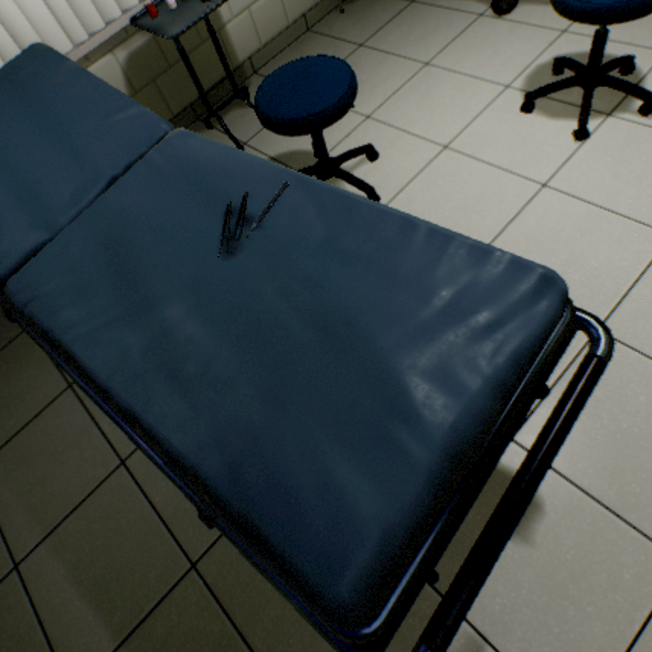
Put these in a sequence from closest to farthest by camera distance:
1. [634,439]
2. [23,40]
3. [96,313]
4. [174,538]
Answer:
[96,313] < [634,439] < [174,538] < [23,40]

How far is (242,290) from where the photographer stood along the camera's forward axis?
1.12 meters

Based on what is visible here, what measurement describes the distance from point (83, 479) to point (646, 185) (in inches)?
98.8

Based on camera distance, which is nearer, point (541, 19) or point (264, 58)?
point (541, 19)

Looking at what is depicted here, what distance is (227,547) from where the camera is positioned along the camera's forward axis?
1.65 m

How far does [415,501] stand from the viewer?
819 mm

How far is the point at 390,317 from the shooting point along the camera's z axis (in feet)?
3.29

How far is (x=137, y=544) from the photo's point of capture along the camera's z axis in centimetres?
172

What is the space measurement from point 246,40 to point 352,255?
2.48 metres

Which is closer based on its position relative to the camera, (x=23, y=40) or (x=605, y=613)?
(x=605, y=613)

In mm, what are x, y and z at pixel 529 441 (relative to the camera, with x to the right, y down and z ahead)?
(639, 358, 1620)

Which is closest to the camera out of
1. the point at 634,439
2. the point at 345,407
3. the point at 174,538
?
the point at 345,407

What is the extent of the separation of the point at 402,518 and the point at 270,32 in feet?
10.3

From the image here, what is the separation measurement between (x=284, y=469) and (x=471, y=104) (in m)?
2.24

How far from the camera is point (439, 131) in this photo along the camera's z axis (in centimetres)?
240

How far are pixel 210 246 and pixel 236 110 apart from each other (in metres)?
2.04

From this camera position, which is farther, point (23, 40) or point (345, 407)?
point (23, 40)

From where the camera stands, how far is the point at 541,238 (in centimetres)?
198

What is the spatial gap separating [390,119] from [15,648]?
272 centimetres

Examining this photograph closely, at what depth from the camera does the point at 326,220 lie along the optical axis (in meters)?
1.17

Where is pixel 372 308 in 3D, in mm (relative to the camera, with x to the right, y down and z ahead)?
(93, -40, 1024)

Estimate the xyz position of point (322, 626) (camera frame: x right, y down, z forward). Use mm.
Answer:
(-11, 536, 913)

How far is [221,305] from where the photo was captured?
112 cm
